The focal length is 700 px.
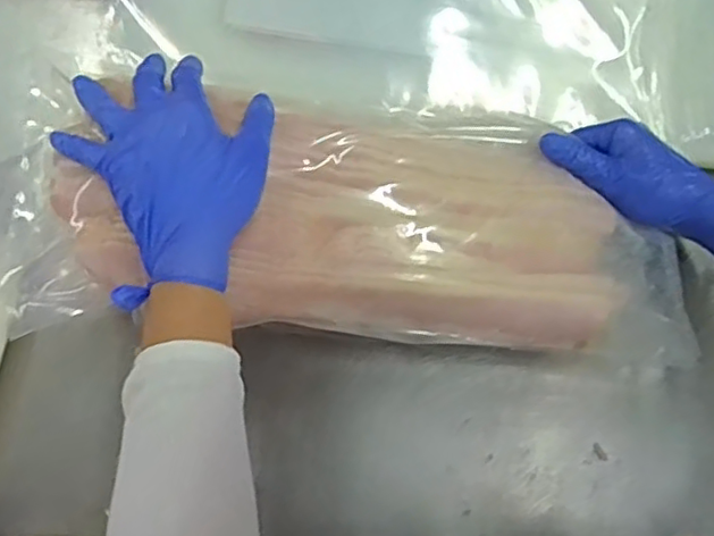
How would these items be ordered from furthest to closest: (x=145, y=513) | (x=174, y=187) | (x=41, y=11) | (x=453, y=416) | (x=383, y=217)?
(x=41, y=11)
(x=453, y=416)
(x=383, y=217)
(x=174, y=187)
(x=145, y=513)

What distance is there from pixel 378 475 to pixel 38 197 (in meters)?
0.293

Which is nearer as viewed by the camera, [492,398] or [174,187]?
[174,187]

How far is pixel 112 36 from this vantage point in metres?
0.576

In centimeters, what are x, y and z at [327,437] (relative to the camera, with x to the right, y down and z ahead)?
(-2.1, 12.2, 49.5)

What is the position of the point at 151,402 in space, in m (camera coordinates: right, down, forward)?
(-0.099, 0.066, 0.334)

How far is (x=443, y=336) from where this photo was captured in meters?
0.448

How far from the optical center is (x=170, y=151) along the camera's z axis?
396 millimetres

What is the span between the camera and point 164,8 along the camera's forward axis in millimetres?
578

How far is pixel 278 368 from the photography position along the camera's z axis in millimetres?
503

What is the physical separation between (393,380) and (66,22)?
0.395m

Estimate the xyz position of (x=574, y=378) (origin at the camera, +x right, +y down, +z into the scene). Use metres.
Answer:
(0.160, 0.082, 0.514)

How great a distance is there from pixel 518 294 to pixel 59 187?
29.8 centimetres

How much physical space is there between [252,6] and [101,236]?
0.259m

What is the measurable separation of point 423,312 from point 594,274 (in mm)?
112

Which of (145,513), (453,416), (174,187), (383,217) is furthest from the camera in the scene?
(453,416)

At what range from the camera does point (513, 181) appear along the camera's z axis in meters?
0.469

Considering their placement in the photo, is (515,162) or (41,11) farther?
(41,11)

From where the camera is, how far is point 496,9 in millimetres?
601

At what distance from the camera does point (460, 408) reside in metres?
0.500

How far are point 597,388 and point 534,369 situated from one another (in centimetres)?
4.9

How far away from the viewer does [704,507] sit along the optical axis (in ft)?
1.610
